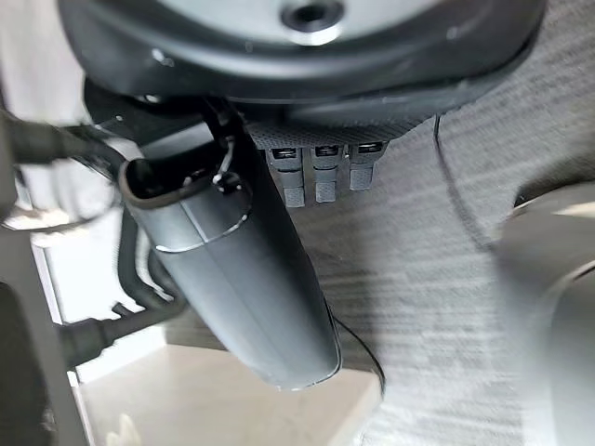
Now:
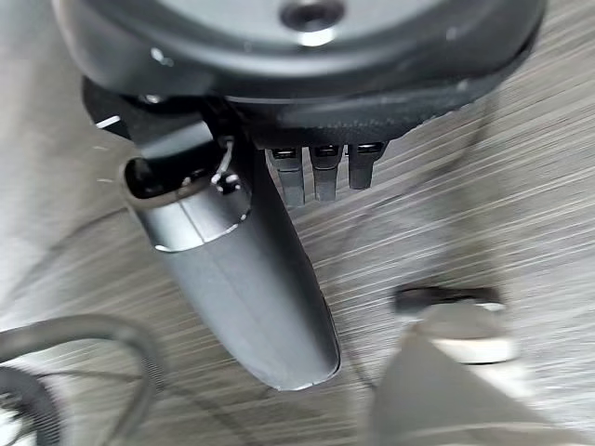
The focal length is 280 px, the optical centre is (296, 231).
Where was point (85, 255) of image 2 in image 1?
hidden
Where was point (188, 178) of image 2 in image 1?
on the gripper
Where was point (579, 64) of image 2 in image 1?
out of view
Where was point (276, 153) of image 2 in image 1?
on the gripper
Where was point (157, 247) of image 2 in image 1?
on the gripper
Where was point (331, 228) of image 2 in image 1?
hidden
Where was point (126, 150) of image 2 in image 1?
hidden
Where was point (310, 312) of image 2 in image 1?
on the gripper
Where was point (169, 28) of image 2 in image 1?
on the gripper
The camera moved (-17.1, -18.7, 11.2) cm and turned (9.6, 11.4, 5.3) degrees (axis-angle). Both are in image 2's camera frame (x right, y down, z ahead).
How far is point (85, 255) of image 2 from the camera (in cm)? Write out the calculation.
Same point in image 1: hidden, so can't triangulate
Depth ≈ 82.4 cm
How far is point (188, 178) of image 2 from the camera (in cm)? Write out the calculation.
Same point in image 1: it moves with the camera, so can't triangulate
Depth ≈ 6.5 cm
